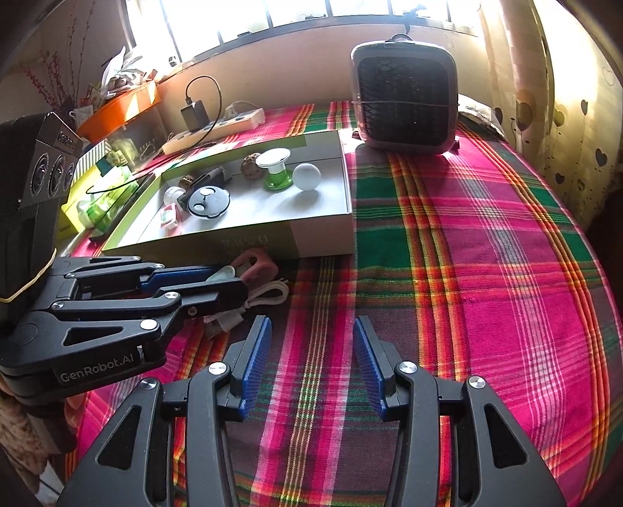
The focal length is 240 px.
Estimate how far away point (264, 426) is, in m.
0.100
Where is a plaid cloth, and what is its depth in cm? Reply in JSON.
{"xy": [472, 270], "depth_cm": 13.4}
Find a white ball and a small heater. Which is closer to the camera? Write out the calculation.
White ball: at (306, 176), depth ≈ 20.5 cm
Small heater: at (405, 88), depth ≈ 17.8 cm
Depths: 17.8 < 20.5
Closer: small heater
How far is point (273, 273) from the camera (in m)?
0.150
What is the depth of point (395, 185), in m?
0.204
